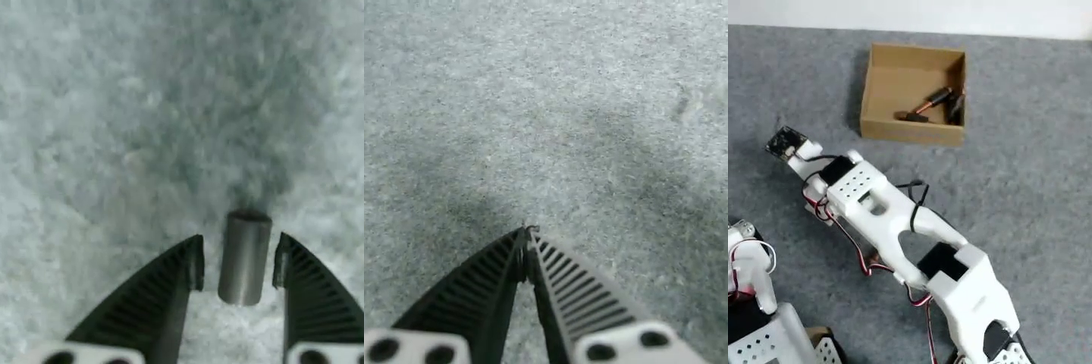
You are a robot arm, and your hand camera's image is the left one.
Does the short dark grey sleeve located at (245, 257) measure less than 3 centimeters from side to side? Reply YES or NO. YES
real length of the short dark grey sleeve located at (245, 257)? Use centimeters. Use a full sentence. From one end to the other, the short dark grey sleeve located at (245, 257) is roughly 3.6 centimeters.
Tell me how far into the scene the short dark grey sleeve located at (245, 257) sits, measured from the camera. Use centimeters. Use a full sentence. From the viewpoint of this photo, the short dark grey sleeve located at (245, 257) is 12.9 centimeters away.
